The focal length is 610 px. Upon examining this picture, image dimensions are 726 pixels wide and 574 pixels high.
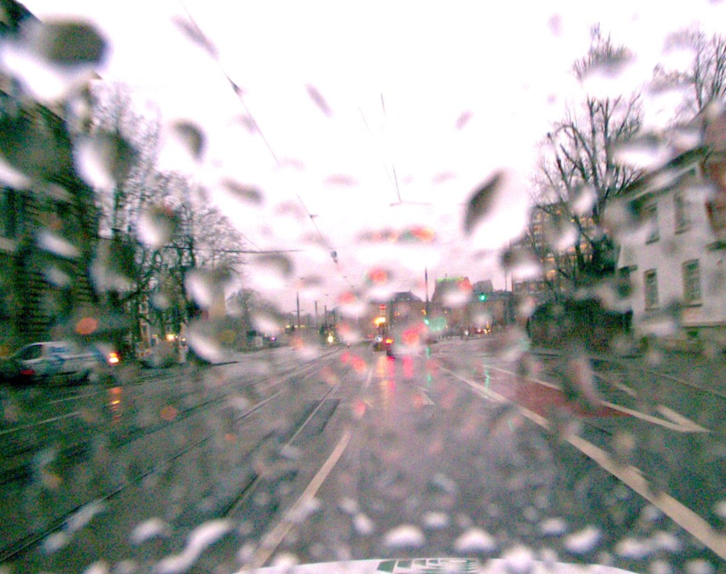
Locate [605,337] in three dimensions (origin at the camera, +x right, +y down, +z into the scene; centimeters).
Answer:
(1359, 276, 3240)

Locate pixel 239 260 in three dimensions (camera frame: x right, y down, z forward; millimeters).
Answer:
(-8581, -1774, 44623)

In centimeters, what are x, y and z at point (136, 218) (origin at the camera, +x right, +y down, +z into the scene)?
(-1091, -322, 3126)

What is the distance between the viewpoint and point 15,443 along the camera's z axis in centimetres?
1047

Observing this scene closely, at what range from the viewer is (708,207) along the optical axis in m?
22.7

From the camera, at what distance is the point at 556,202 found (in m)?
43.4

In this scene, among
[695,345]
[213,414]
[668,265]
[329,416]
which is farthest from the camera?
[668,265]

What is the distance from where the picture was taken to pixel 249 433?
962 centimetres

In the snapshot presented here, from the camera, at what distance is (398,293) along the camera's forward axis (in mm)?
55399

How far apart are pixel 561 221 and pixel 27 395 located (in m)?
33.7

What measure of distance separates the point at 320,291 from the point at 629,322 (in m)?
16.4

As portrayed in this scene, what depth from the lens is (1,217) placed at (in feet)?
106

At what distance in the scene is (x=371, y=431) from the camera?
9161 mm

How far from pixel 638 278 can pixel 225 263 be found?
2800 cm

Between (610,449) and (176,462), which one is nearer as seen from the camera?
(610,449)

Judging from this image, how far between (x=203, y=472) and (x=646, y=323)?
27.4 metres

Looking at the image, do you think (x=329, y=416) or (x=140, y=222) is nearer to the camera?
(x=329, y=416)

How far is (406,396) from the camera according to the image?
178 ft

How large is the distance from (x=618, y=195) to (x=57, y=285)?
103 ft

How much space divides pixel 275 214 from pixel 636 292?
751 inches

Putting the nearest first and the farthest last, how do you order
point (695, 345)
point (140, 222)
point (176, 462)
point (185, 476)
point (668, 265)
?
point (185, 476), point (176, 462), point (695, 345), point (668, 265), point (140, 222)

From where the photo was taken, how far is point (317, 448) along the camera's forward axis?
794cm

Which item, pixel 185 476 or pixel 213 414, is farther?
pixel 213 414
